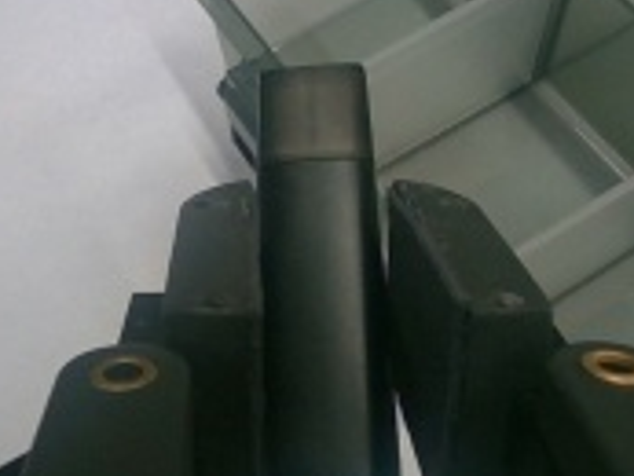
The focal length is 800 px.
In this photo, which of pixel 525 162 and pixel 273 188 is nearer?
pixel 273 188

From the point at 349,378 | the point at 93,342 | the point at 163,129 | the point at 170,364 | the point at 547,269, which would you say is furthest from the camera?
the point at 163,129

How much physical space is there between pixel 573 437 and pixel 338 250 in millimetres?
41

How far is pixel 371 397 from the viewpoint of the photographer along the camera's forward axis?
0.094 meters

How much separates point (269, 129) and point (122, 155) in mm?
102

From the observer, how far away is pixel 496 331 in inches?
3.00

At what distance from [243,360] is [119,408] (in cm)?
1.5

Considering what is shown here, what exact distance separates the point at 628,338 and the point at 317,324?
3.96 inches

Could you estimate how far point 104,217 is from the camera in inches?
7.60

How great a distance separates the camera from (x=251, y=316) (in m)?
0.078

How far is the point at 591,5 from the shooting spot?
0.555 feet

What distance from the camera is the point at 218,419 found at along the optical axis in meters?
0.081

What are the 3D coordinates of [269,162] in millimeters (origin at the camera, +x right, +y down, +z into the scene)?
(-6, -10, 105)

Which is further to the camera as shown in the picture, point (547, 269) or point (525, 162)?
point (525, 162)

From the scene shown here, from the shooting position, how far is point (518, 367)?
0.255ft

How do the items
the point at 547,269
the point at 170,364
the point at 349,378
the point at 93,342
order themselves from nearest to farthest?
1. the point at 170,364
2. the point at 349,378
3. the point at 547,269
4. the point at 93,342

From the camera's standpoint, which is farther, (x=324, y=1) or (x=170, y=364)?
(x=324, y=1)

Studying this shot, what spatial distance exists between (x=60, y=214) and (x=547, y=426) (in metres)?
0.150

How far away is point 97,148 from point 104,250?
3.0 cm

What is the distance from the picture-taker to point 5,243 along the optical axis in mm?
192

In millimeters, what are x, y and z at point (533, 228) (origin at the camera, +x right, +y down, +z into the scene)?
(49, -2, 185)

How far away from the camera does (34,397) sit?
0.570 ft

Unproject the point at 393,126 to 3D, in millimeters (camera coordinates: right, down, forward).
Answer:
(17, -25, 180)
